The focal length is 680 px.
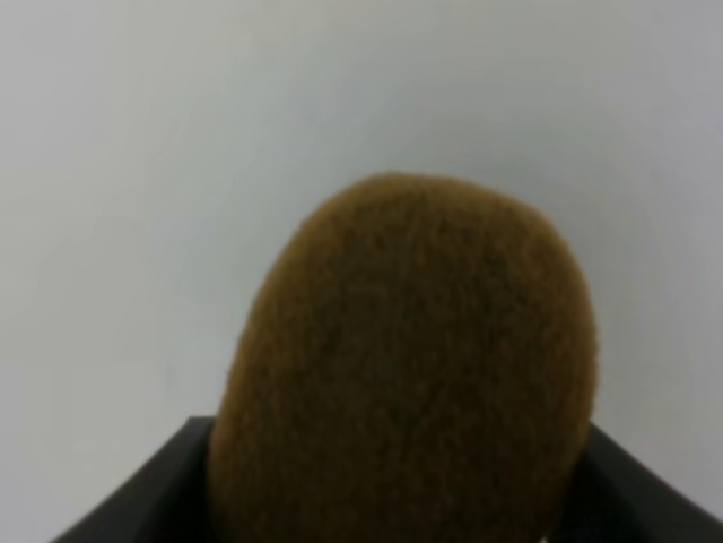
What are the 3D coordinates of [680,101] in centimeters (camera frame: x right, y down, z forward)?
(8.0, -4.4, 17.2)

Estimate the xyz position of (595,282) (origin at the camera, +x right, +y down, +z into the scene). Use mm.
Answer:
(65, 2, 187)

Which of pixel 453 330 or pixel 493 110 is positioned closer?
pixel 453 330

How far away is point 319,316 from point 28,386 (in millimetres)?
126

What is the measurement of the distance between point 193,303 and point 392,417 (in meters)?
0.10

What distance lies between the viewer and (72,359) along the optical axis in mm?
183

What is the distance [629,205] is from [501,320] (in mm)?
104

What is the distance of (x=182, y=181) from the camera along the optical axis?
0.17 m

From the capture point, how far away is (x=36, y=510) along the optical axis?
0.645 feet

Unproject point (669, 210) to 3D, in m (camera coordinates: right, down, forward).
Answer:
(0.082, -0.017, 0.181)

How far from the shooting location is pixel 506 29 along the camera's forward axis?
0.16 metres

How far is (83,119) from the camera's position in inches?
6.43

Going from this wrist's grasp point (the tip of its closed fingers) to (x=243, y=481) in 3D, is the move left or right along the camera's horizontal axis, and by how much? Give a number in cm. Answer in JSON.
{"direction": "left", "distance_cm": 2.0}

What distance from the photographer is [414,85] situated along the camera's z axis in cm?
16.6

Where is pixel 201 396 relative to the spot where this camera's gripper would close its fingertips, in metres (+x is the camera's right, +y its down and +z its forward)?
(-0.048, 0.003, 0.069)

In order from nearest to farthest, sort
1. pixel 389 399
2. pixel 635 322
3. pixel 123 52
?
1. pixel 389 399
2. pixel 123 52
3. pixel 635 322

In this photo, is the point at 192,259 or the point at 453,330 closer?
the point at 453,330

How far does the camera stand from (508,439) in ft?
0.30

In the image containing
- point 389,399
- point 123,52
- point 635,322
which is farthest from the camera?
point 635,322

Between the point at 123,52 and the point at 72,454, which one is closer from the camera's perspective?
the point at 123,52

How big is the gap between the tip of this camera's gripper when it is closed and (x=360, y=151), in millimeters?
80

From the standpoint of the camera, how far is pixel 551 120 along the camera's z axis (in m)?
0.17

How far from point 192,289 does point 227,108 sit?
48 millimetres

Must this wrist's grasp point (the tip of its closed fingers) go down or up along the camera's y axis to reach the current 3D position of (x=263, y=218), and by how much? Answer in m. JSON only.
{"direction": "up", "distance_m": 0.045}

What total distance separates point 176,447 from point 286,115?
0.09m

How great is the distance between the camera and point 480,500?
92 millimetres

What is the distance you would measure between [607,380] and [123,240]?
0.14 metres
